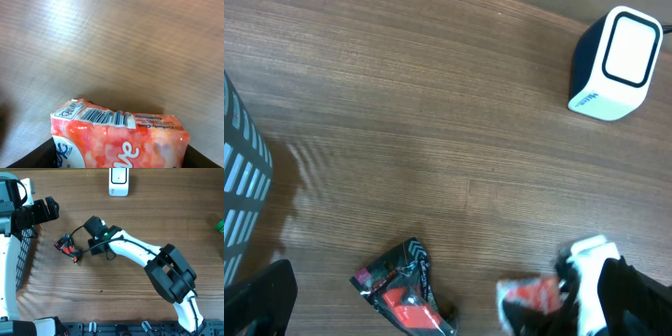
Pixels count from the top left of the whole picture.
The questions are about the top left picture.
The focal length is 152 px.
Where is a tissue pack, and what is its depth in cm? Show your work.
Pixel: (117, 139)
Edges: (51, 133), (188, 133)
Apparent size = 188 - 51 = 137 px
True size ≈ 6.6 cm
Depth = focal length * true size / apparent size = 152 * 6.6 / 137 = 7.3 cm
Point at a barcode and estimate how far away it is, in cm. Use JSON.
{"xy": [101, 115], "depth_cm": 8.0}
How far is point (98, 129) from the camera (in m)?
0.07
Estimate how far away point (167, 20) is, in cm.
9.0
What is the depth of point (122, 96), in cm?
9.9
